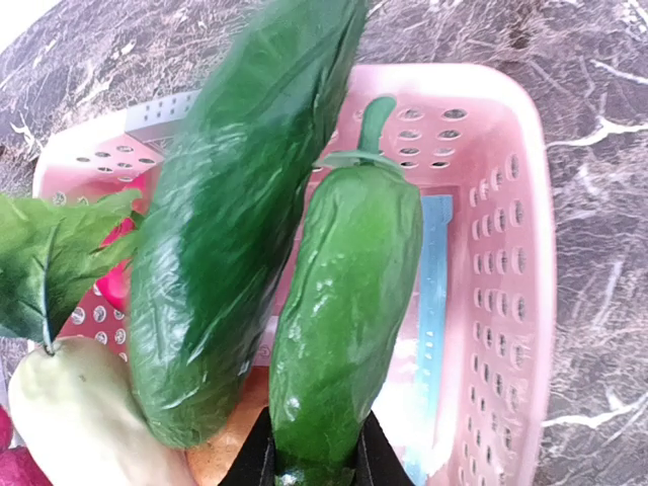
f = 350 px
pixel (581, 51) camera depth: 0.153 m
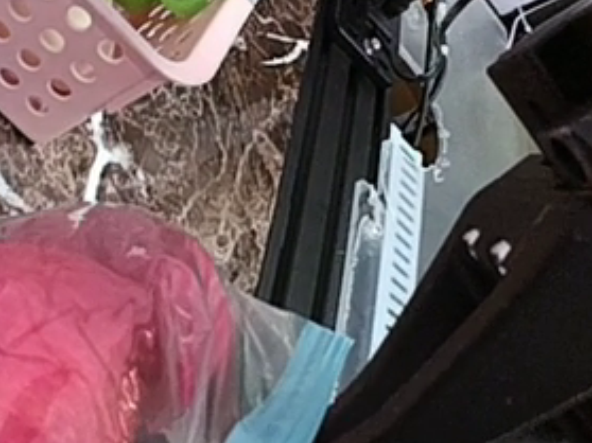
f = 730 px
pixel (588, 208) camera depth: 0.087 m
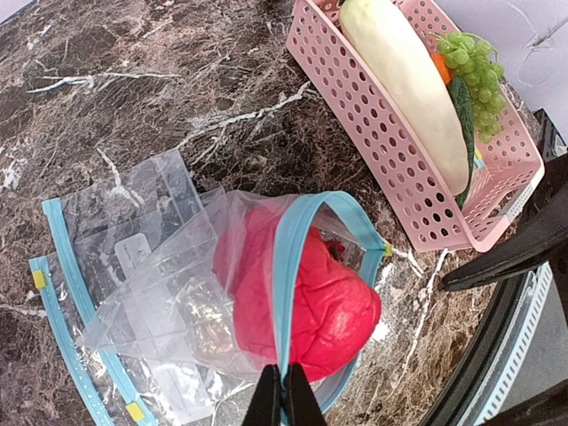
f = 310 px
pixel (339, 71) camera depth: 0.254 m
